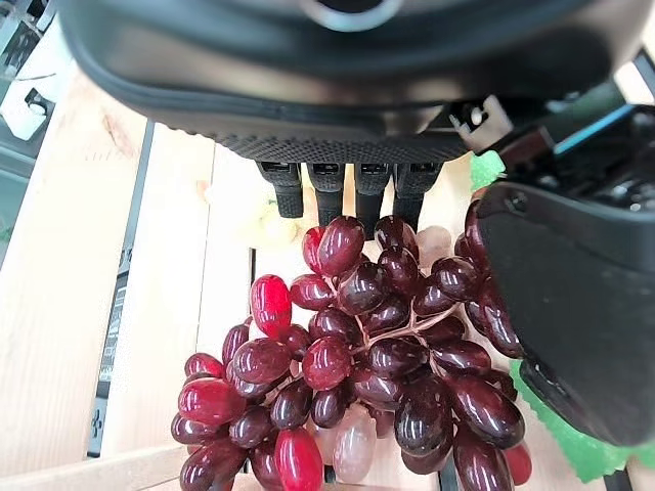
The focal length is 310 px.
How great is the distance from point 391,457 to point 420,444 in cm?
7.5

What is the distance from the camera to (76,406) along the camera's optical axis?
0.198 meters

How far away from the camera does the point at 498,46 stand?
4.2 cm

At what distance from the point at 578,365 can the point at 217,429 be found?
15.0cm

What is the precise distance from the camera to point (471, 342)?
0.417 feet

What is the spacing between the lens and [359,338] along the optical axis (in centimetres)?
14.1

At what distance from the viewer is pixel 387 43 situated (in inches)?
1.64

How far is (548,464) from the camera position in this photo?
0.433 feet

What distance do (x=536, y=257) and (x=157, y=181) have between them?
309 millimetres

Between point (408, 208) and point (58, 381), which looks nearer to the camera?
point (408, 208)

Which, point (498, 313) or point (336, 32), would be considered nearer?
point (336, 32)

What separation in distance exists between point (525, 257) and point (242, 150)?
67 millimetres

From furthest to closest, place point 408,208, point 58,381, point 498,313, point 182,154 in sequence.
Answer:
1. point 182,154
2. point 58,381
3. point 408,208
4. point 498,313

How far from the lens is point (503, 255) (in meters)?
0.067

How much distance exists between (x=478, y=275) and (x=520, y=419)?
0.163ft

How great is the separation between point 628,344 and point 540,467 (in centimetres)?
11.2

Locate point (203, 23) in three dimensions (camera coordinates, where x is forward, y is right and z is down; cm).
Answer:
(4.0, -1.8, -3.0)

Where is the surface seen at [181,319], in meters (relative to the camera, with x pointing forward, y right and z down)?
(0.264, -0.139, 0.054)

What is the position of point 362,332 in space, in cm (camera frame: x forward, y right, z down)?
(14.1, 0.8, 3.5)

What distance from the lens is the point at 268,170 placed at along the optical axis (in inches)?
4.23

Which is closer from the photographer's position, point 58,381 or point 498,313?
point 498,313

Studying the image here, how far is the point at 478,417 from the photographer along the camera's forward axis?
0.342 feet

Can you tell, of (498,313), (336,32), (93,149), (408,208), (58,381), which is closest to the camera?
(336,32)
